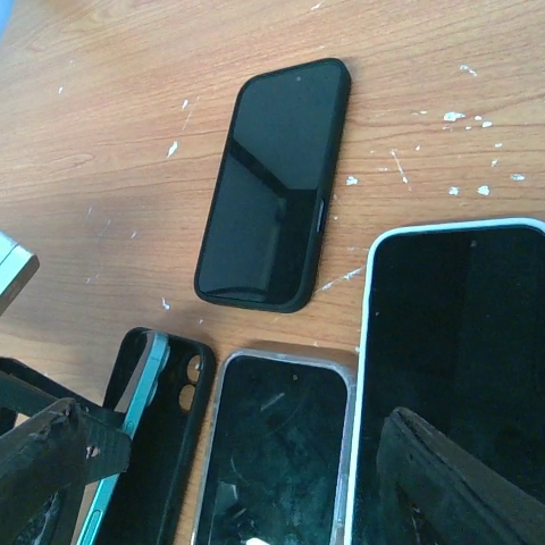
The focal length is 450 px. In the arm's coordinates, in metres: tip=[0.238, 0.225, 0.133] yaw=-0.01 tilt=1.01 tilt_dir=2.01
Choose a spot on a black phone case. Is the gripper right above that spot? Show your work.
Black phone case: pixel (142, 516)
Where the gripper would land: (400, 434)
Error right in the image ~ -0.143 m
Error up in the image ~ -0.040 m
Image right, in the arm's axes = (cos(yaw), sin(yaw)) = (cos(-0.01), sin(-0.01)) = (1.000, -0.010)
Image up, in the arm's axes = (-sin(yaw), cos(yaw)) = (0.010, 1.000)
Move = error right * image right + error up * image up = -0.143 * (1.000, -0.010) + (-0.040) * (0.010, 1.000) = (-0.143, -0.039) m
Goal = tip + move = (0.238, 0.225) + (-0.143, -0.039) = (0.095, 0.186) m
Distance to move = sqrt((-0.143)**2 + (-0.039)**2) = 0.148 m
Lined up (within 0.02 m)? 0.148 >= 0.02, so no
